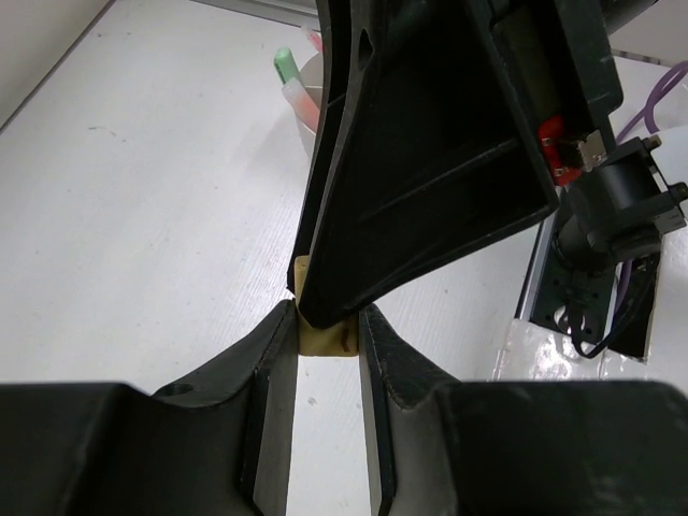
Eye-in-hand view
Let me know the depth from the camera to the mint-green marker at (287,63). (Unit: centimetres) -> 40.4
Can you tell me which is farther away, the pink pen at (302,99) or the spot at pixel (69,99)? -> spot at pixel (69,99)
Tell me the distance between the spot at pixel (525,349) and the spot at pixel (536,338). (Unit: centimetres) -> 1.7
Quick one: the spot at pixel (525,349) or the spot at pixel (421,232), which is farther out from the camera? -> spot at pixel (525,349)
